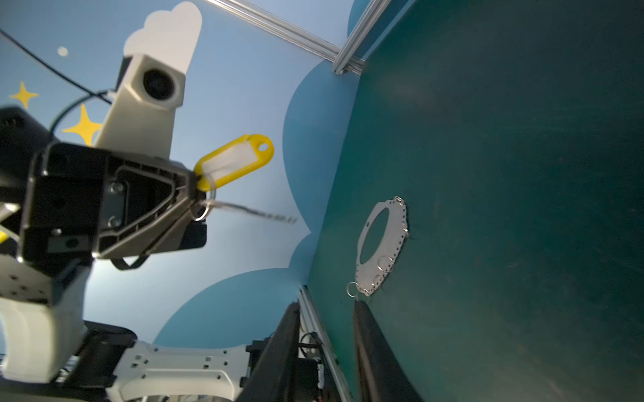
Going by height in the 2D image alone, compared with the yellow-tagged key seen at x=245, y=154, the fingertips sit lower.
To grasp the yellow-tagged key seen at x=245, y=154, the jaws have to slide left.
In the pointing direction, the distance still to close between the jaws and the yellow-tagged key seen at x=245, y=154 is 5 cm.
